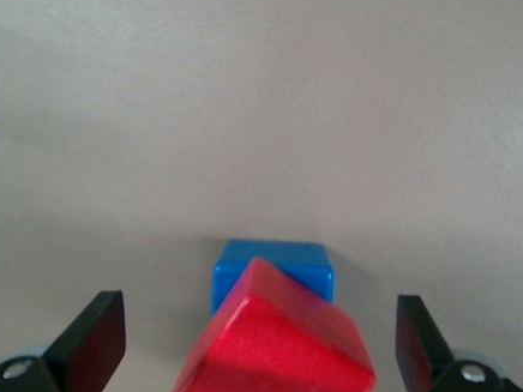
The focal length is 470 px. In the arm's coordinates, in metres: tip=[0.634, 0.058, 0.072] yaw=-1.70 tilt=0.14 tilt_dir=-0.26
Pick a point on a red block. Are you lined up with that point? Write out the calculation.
Red block: pixel (277, 356)
Going straight down, the gripper lands at: (265, 306)
Error right in the image ≈ 0.005 m
Error up in the image ≈ -0.006 m
Image right, in the arm's axes = (cos(yaw), sin(yaw)) = (cos(-1.70), sin(-1.70)) = (-0.129, -0.992)
Image up, in the arm's axes = (-sin(yaw), cos(yaw)) = (0.992, -0.129)
Move = error right * image right + error up * image up = 0.005 * (-0.129, -0.992) + (-0.006) * (0.992, -0.129) = (-0.007, -0.004) m
Target = tip + move = (0.634, 0.058) + (-0.007, -0.004) = (0.627, 0.054) m
Length of the move = sqrt((-0.007)^2 + (-0.004)^2) = 0.008 m
Lined up (within 0.02 m)? 0.008 < 0.02, so yes
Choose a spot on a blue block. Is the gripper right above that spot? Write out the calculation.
Blue block: pixel (305, 261)
Going straight down, the gripper lands at: (265, 306)
Error right in the image ≈ 0.016 m
Error up in the image ≈ 0.007 m
Image right, in the arm's axes = (cos(yaw), sin(yaw)) = (cos(-1.70), sin(-1.70)) = (-0.129, -0.992)
Image up, in the arm's axes = (-sin(yaw), cos(yaw)) = (0.992, -0.129)
Move = error right * image right + error up * image up = 0.016 * (-0.129, -0.992) + 0.007 * (0.992, -0.129) = (0.005, -0.017) m
Target = tip + move = (0.634, 0.058) + (0.005, -0.017) = (0.639, 0.041) m
Length of the move = sqrt(0.005^2 + (-0.017)^2) = 0.018 m
Lined up (within 0.02 m)? 0.018 < 0.02, so yes
